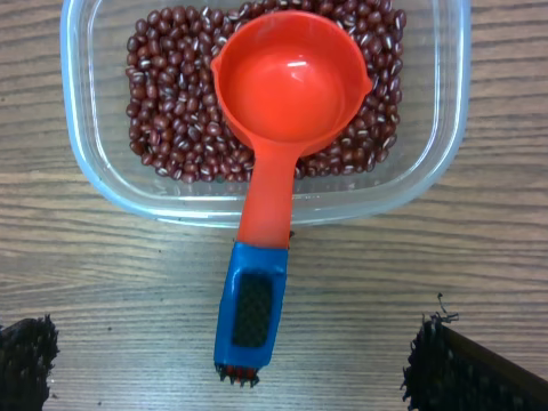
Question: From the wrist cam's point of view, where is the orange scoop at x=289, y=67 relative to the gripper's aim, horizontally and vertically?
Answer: Right by 24 mm, up by 57 mm.

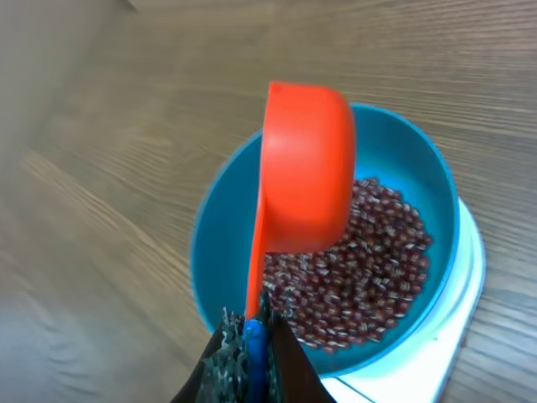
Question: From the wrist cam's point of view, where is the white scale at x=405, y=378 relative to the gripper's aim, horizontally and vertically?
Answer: Right by 86 mm, down by 121 mm.

